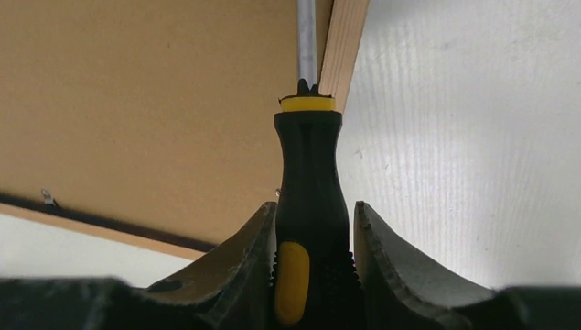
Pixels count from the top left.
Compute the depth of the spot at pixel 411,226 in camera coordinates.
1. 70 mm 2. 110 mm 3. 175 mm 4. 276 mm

4. 276 mm

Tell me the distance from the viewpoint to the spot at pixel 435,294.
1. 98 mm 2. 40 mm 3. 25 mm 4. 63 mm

4. 63 mm

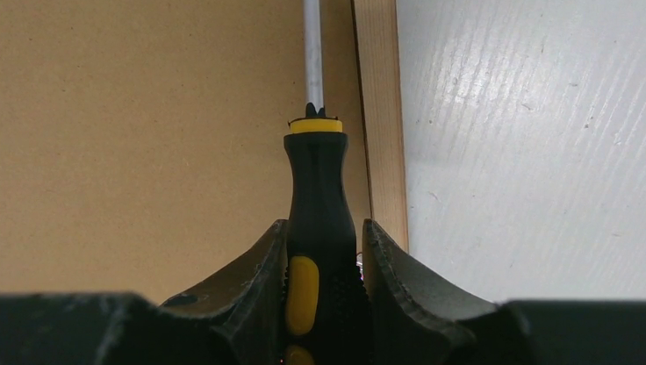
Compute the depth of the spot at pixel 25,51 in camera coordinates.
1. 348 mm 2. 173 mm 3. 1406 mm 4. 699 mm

2. 173 mm

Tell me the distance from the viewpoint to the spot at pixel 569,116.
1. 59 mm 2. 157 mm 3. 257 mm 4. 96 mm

2. 157 mm

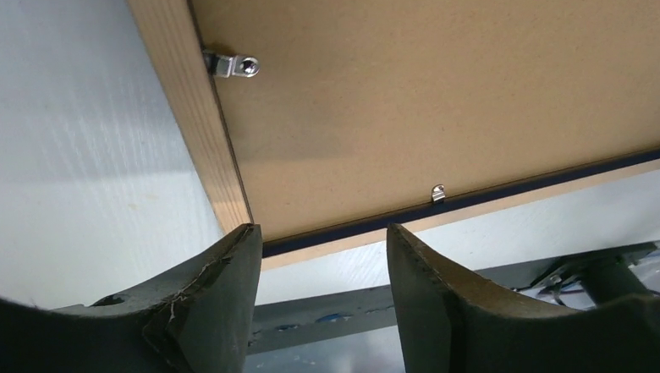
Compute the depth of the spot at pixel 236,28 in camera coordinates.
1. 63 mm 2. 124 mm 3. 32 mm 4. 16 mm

2. 124 mm

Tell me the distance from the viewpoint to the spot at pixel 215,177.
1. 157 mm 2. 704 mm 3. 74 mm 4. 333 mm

1. 157 mm

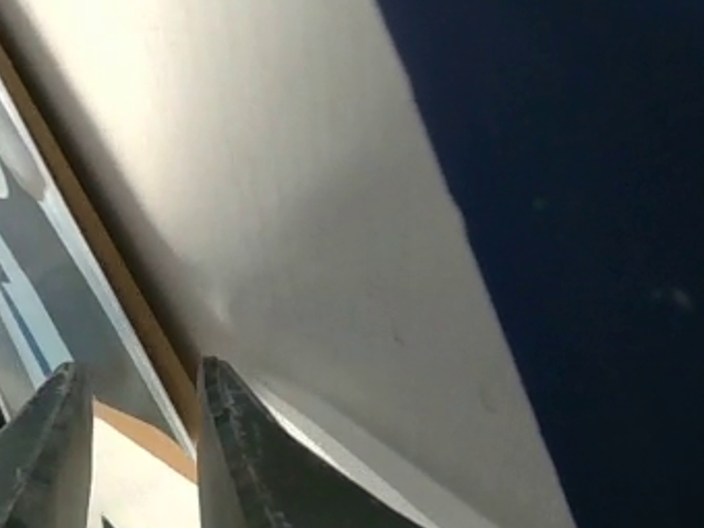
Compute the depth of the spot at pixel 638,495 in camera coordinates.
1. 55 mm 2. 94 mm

2. 94 mm

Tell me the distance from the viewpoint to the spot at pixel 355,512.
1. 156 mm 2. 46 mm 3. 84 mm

3. 84 mm

